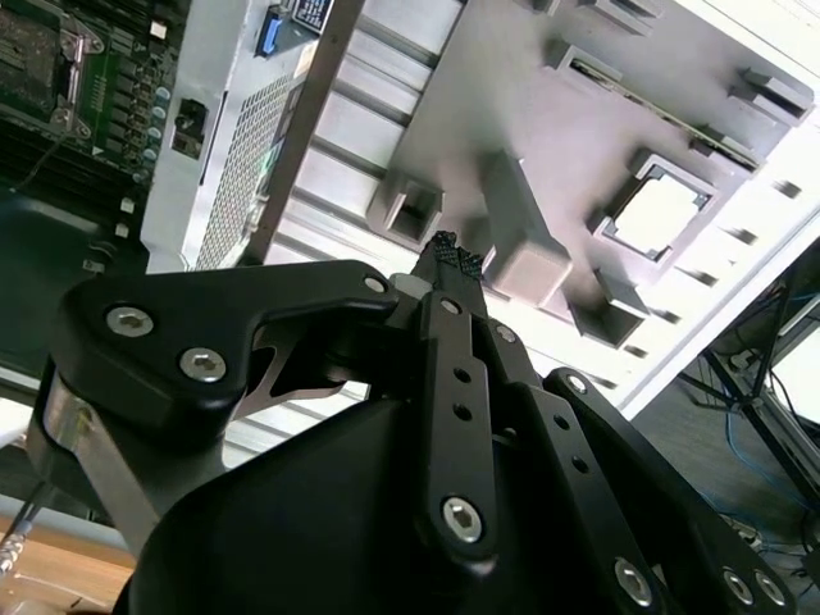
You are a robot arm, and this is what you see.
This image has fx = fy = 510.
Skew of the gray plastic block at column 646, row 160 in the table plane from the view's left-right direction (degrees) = 12 degrees
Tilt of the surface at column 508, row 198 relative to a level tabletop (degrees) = 87 degrees
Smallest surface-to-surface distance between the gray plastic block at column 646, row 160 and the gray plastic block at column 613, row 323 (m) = 0.071 m
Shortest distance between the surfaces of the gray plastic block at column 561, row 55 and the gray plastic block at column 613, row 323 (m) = 0.126 m
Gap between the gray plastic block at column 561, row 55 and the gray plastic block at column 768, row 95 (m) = 0.072 m
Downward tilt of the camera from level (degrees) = 55 degrees
